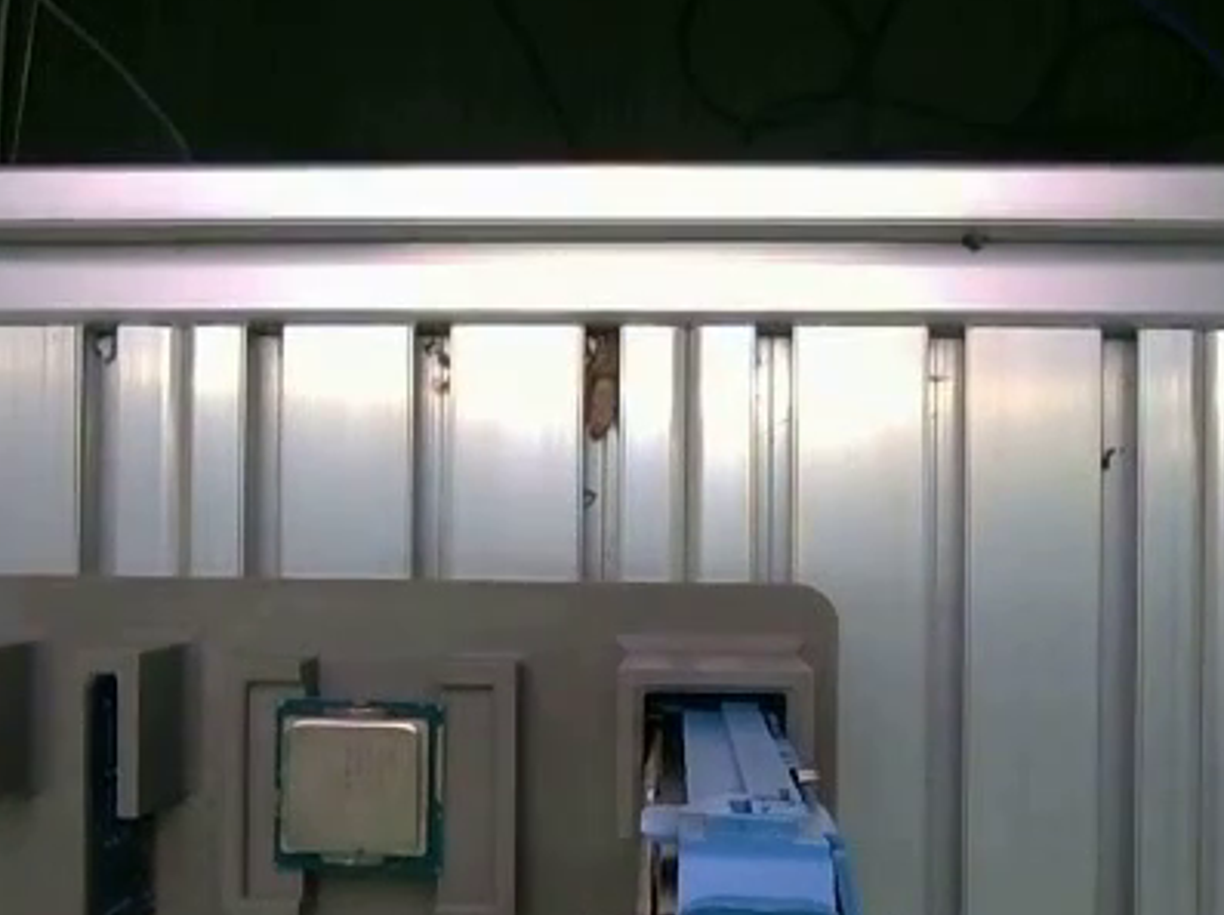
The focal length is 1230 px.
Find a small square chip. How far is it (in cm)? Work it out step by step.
Pixel: (353, 762)
Edge pixels: (355, 868), (359, 705)
Span in pixels = sqrt((359 - 355)^2 + (868 - 705)^2) = 163 px
True span ≈ 3.5 cm
Distance from the camera = focal length * true span / span in pixels = 1230 * 3.5 / 163 = 26.4 cm
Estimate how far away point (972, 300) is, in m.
0.283
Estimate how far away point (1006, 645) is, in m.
0.282
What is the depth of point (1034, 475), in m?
0.283
